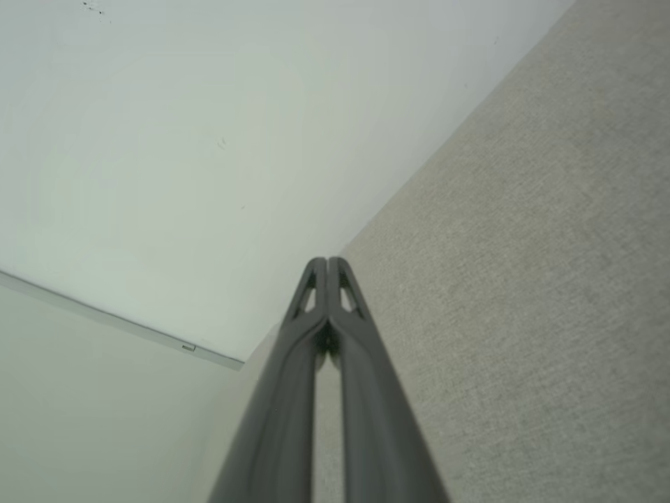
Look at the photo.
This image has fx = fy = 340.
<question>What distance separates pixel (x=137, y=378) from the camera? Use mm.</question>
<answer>It's 910 mm away.</answer>
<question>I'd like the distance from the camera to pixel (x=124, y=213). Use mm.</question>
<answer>About 718 mm.</answer>
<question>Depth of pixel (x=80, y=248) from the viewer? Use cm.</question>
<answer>I'd say 78.9 cm.</answer>
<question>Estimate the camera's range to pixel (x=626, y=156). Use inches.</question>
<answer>Looks like 7.6 in.</answer>
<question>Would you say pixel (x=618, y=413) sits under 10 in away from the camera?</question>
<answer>Yep.</answer>
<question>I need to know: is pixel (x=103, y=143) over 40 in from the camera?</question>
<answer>Nope.</answer>
